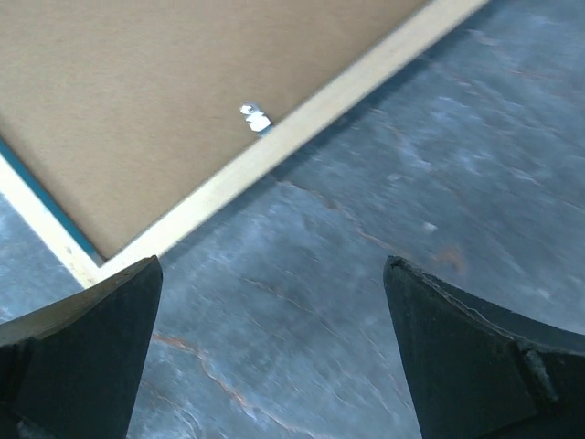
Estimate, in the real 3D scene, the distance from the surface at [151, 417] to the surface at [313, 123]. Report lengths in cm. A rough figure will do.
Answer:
20
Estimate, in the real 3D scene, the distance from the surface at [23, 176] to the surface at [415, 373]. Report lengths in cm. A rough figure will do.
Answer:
20
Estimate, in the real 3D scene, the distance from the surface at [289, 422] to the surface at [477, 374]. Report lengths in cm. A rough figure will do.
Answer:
19
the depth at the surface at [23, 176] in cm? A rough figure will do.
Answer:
20
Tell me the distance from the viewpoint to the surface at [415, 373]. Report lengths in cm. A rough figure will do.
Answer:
12
